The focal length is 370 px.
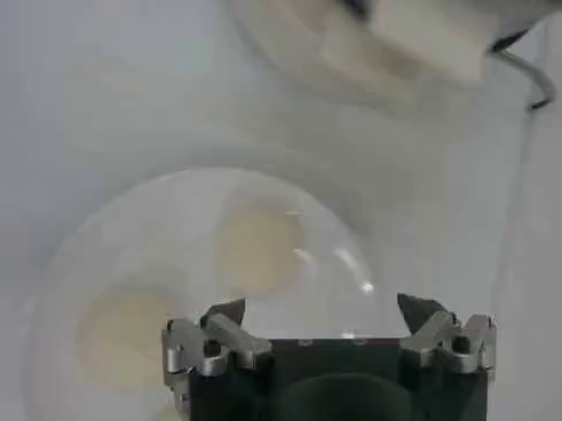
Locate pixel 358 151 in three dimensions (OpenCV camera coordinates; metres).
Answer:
(0.085, -0.064, 0.401)

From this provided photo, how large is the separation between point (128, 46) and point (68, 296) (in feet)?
0.72

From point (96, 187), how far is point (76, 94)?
0.08 meters

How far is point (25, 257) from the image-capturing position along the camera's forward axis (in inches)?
12.10

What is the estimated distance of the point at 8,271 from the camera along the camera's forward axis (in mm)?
304

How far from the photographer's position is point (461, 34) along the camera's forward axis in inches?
8.01

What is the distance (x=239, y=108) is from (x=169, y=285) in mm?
177

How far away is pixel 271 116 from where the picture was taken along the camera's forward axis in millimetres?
374

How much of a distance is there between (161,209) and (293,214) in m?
0.12

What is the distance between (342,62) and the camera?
250 mm

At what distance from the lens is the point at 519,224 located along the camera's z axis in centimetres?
45.2

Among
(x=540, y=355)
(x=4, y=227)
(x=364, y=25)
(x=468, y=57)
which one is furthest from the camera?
(x=540, y=355)

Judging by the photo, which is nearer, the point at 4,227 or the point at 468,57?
the point at 468,57

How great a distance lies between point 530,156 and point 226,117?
1.289ft

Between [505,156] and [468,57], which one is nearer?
[468,57]

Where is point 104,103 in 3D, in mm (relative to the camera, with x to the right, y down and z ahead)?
(-151, -92, 330)

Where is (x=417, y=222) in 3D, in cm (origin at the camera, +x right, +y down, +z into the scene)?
(15.7, 1.4, 41.9)

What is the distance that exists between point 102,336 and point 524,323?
1.442 ft

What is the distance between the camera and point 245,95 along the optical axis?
36.7 cm

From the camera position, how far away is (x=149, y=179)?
33.7cm

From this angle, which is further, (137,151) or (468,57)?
(137,151)

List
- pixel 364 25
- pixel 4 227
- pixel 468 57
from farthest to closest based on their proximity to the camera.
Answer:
pixel 4 227, pixel 364 25, pixel 468 57

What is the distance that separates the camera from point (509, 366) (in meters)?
0.41
